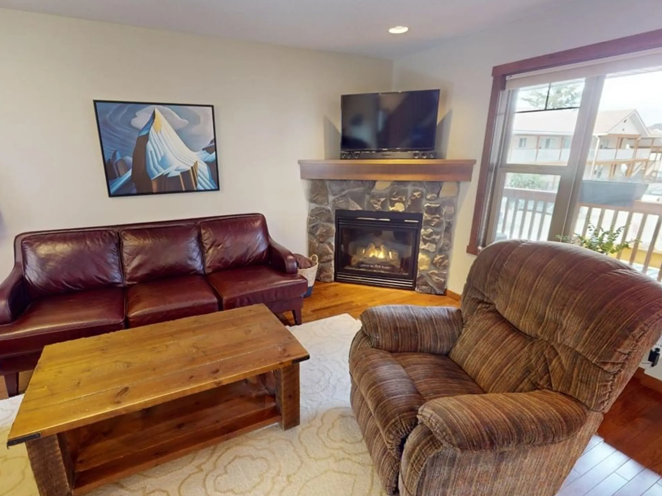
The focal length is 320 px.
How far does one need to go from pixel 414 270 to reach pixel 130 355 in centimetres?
272

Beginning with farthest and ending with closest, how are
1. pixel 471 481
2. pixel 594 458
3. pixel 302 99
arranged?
1. pixel 302 99
2. pixel 594 458
3. pixel 471 481

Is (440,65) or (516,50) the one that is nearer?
(516,50)

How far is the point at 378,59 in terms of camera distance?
3482mm

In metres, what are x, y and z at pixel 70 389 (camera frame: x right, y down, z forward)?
(-1.02, 0.54, 1.14)

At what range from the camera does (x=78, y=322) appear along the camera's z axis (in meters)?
1.77

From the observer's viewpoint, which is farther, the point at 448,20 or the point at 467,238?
the point at 467,238

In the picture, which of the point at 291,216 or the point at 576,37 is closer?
the point at 576,37

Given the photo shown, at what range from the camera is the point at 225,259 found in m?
2.67

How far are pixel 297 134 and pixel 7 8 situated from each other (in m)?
2.25

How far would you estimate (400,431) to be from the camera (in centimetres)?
116

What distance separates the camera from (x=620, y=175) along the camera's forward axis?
2.30 metres

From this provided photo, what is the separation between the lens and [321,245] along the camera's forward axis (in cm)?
351

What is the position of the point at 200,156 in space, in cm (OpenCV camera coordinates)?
(-119, -81, 274)

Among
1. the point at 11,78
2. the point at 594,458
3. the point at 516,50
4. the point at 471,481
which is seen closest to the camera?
the point at 471,481

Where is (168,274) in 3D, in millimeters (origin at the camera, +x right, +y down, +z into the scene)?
(-1342, 211, 2466)

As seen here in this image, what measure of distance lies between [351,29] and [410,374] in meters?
2.55

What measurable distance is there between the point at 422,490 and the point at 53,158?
3048 mm

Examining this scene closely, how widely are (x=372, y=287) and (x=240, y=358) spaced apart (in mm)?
2246

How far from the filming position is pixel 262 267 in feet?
8.88

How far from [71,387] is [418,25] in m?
3.17

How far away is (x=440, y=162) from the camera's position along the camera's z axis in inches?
117

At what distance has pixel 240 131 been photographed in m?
2.91
